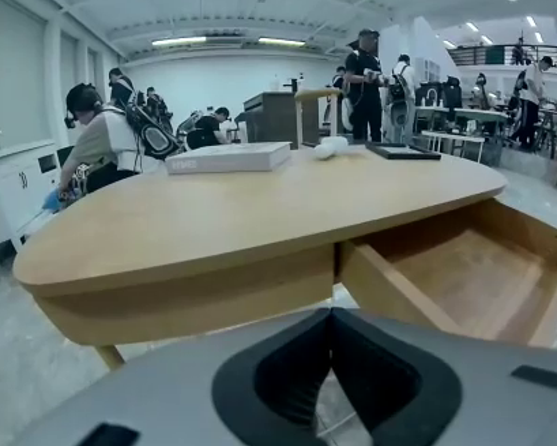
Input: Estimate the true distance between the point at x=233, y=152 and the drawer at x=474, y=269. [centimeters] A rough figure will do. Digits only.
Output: 49
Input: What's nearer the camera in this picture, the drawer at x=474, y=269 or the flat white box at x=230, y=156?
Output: drawer
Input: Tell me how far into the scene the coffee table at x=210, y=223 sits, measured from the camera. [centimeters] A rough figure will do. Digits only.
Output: 22
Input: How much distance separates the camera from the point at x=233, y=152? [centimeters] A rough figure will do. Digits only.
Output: 42
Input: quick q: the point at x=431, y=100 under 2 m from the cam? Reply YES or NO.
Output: NO
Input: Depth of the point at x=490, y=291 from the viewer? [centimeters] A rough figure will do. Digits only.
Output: 19
